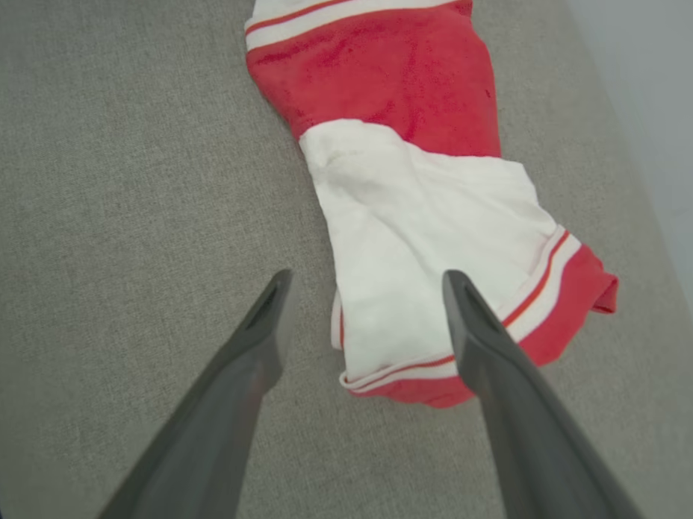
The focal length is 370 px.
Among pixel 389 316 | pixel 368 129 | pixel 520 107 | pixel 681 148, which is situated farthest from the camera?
pixel 681 148

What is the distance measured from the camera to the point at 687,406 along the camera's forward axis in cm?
26.6

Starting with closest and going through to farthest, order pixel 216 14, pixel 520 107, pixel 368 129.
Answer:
pixel 368 129
pixel 216 14
pixel 520 107

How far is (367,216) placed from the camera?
0.176m

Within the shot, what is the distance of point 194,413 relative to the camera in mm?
66

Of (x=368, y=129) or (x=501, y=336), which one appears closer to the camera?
(x=501, y=336)

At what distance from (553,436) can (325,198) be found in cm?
14.4

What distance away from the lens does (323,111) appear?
19.9 cm

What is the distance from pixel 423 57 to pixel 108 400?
0.817 feet

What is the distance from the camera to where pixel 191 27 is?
0.702 feet

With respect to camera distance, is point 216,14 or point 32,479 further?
point 216,14

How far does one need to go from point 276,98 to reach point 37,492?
0.760ft

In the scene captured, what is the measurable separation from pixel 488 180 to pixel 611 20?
43.6 centimetres

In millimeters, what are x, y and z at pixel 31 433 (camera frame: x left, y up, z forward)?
(150, -83, 173)

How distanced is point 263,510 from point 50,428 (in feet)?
0.362

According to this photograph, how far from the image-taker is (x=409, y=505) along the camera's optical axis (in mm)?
194

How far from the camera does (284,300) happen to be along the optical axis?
0.317ft

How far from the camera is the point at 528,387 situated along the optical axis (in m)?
0.068

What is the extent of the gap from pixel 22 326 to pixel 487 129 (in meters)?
0.265

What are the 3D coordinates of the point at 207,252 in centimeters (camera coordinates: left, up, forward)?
(7.4, 0.4, 19.6)

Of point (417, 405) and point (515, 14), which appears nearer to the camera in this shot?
point (417, 405)

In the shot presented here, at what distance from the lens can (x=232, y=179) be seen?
0.669 feet

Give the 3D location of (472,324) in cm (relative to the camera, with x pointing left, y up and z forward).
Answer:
(-2.9, -1.5, 8.3)
